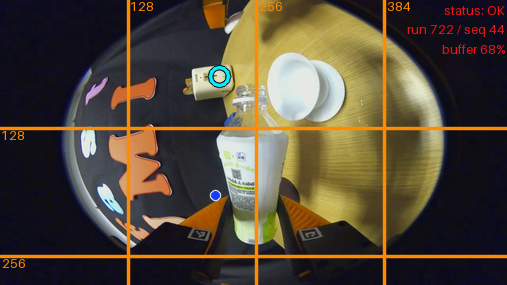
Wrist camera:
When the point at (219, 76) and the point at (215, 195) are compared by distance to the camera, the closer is the point at (219, 76).
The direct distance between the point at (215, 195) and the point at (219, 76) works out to 0.581 m.
